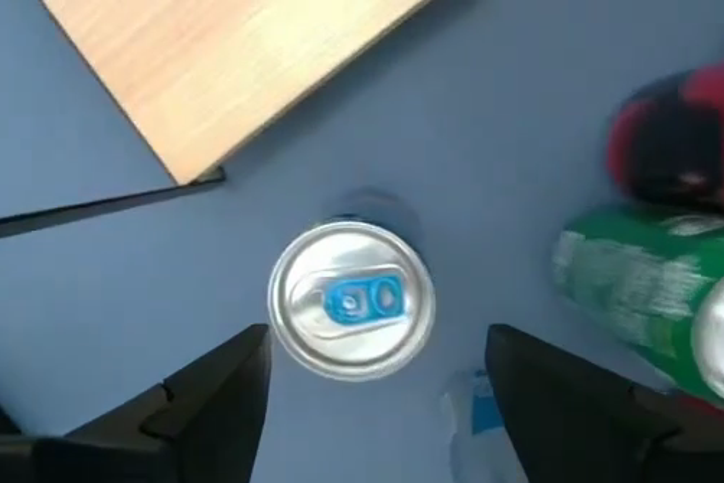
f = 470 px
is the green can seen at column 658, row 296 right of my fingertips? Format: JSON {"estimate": true}
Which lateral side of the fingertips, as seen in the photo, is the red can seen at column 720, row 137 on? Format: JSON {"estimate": "right"}
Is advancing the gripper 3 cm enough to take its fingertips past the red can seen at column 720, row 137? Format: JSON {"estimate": false}
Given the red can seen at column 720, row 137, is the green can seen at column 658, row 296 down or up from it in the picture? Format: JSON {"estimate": "down"}
